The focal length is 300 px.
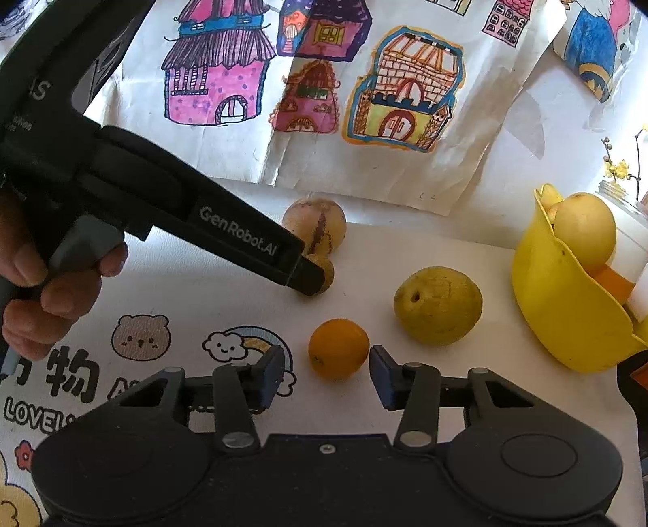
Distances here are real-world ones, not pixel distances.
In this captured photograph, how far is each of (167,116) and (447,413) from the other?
275 mm

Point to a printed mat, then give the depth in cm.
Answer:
(141, 336), 15.2 cm

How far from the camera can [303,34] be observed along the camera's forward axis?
0.14 meters

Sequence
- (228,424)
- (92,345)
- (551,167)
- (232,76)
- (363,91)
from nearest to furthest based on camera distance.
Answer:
(228,424)
(92,345)
(232,76)
(363,91)
(551,167)

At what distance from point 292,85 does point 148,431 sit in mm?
202

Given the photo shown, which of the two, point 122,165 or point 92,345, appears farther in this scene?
point 92,345

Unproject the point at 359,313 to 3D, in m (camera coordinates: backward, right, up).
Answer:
(-0.208, 0.022, -0.023)

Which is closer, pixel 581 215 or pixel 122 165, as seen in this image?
pixel 122 165

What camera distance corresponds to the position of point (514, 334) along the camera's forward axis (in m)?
0.23

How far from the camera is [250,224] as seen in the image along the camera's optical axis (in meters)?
0.09

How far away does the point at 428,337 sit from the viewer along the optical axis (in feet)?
0.60

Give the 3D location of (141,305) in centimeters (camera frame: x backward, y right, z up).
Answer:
(-16.4, -11.7, -1.6)

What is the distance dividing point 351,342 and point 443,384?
0.244ft

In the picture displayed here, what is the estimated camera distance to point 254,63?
0.16 metres

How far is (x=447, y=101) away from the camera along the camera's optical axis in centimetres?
19.2

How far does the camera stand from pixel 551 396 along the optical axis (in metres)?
0.20

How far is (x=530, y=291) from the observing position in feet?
0.73

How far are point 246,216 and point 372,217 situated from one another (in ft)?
0.66
